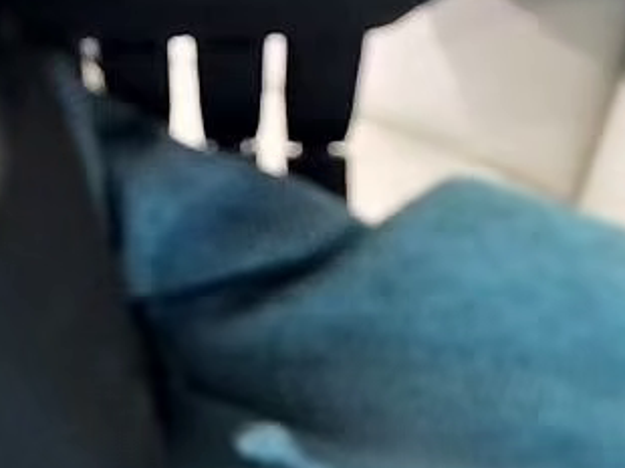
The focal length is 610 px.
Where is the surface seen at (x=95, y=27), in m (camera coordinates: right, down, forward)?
(-0.026, -0.025, 0.068)

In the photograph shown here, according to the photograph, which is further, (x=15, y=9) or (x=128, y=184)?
(x=128, y=184)

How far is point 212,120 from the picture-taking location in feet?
0.383

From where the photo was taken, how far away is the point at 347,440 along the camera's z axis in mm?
98

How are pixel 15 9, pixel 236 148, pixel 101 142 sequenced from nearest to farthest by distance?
1. pixel 15 9
2. pixel 101 142
3. pixel 236 148

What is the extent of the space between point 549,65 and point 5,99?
40.5 centimetres

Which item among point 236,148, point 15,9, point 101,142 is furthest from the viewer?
point 236,148

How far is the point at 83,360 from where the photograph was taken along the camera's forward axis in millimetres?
75

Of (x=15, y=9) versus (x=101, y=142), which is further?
(x=101, y=142)

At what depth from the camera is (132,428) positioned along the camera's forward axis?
86 millimetres

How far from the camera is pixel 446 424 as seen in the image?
97 mm

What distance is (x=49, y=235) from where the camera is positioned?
0.220 ft

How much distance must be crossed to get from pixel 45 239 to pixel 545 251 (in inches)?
3.07

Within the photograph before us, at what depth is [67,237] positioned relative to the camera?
0.070m

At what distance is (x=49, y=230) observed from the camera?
0.067 m

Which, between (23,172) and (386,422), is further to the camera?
(386,422)

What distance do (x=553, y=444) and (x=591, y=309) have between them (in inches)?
0.83

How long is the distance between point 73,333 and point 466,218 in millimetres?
66

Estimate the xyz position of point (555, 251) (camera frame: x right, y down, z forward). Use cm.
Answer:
(3.8, 0.2, 10.6)

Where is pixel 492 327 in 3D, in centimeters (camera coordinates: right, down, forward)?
(2.7, 1.4, 10.0)

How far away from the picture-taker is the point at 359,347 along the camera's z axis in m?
0.097

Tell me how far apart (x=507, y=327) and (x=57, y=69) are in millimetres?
76
